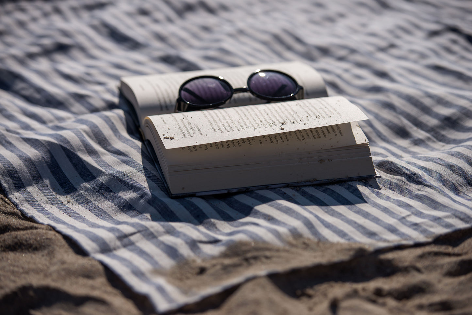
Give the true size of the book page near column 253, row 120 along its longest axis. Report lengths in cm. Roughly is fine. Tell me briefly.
Probably 20 centimeters.
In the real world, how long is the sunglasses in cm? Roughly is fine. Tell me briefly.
Approximately 14 centimeters.
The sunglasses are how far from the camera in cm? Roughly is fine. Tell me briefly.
Close to 64 centimeters.
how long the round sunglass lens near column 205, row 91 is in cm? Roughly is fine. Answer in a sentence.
It's about 6 centimeters long.
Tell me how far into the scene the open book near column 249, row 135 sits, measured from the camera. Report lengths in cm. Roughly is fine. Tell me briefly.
Looks like 53 centimeters.
